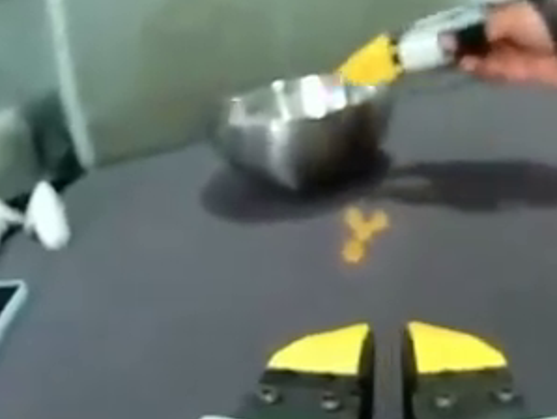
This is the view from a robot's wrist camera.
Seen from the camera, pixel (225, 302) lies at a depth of 267 mm.
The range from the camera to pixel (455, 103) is 556 mm.
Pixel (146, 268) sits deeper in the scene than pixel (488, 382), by 255 mm.
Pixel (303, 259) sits 292 mm from the camera.
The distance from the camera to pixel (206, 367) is 216 mm.
